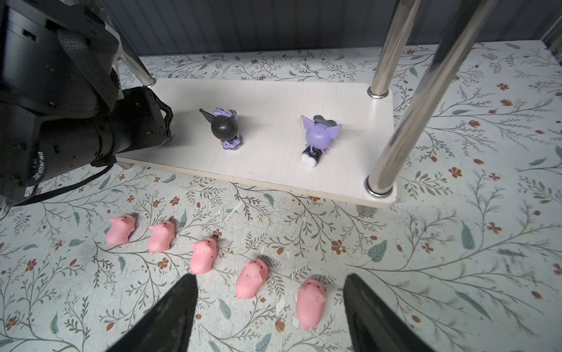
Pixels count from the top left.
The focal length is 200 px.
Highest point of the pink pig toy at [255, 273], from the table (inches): 1.0
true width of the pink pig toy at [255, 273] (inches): 1.2
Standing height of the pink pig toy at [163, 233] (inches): 1.1
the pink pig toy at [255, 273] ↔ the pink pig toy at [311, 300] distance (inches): 2.8
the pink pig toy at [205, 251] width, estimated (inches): 1.2
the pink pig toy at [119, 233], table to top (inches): 1.1
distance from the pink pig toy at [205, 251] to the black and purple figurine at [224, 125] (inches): 6.3
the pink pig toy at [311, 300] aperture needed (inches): 1.2
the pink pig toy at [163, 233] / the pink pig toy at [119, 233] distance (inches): 3.1
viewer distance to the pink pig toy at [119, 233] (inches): 12.2
